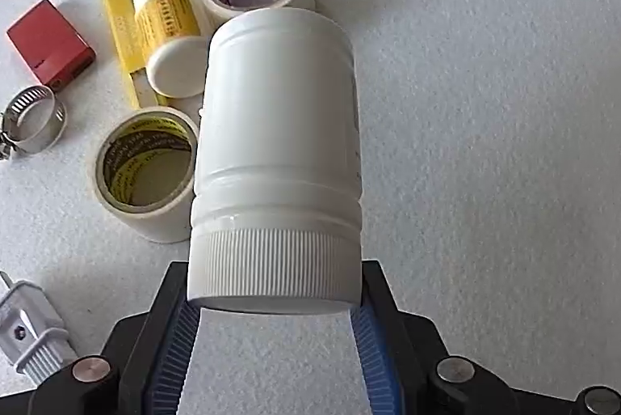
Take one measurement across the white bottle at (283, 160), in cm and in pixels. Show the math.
Actual size ≈ 3.7 cm
Endpoints: (196, 160), (359, 160)
Apparent size = 359 - 196 = 163 px
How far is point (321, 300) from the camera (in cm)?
9.7
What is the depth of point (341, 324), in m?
0.175
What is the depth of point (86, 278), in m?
0.199
